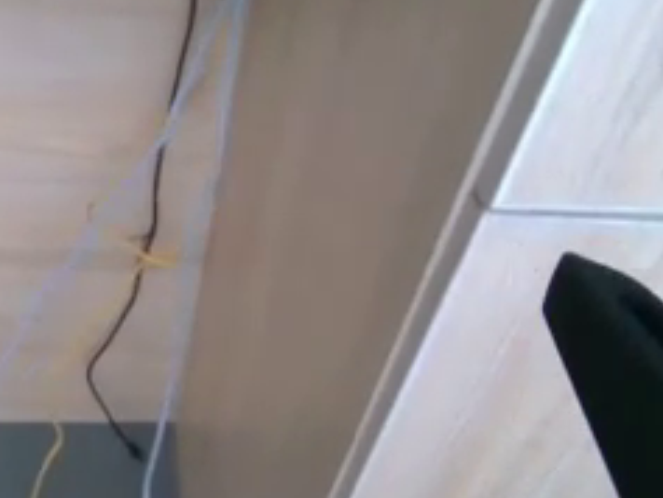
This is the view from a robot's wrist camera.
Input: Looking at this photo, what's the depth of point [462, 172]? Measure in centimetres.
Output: approx. 43.8 cm
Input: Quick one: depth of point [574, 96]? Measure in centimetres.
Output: approx. 37.1 cm
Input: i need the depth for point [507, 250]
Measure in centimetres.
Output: approx. 42.7 cm
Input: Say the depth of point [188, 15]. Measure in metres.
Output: approx. 0.870 m
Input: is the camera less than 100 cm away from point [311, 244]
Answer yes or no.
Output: yes
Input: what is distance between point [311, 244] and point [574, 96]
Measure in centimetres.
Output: approx. 31.0 cm
